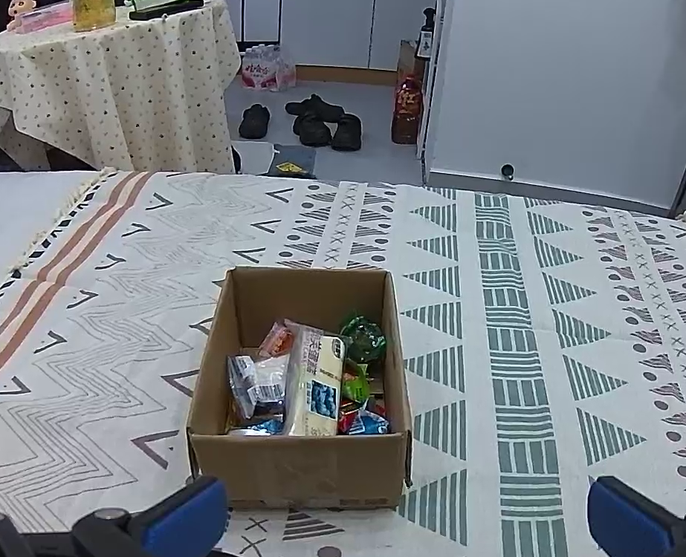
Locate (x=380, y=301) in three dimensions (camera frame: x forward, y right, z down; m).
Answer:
(0.523, 0.035, 0.021)

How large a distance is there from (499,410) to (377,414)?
120 millimetres

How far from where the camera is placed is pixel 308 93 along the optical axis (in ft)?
8.72

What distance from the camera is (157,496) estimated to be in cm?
41.3

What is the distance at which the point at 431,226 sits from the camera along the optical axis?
784 millimetres

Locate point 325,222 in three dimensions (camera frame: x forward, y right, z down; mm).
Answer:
(791, -25, -80)

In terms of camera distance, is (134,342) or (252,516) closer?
(252,516)

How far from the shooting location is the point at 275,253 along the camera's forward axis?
728mm

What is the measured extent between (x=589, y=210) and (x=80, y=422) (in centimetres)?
78.8

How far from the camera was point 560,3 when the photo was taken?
1450mm

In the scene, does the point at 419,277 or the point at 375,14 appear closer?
the point at 419,277

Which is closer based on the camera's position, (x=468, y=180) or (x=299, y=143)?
(x=468, y=180)

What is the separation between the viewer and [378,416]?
47.3cm

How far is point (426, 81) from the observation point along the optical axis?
194.9cm

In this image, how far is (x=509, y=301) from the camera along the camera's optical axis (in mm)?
644

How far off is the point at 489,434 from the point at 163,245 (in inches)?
19.65

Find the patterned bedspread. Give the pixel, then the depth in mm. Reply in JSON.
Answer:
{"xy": [600, 373], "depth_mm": 540}

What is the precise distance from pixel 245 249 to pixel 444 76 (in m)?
1.20
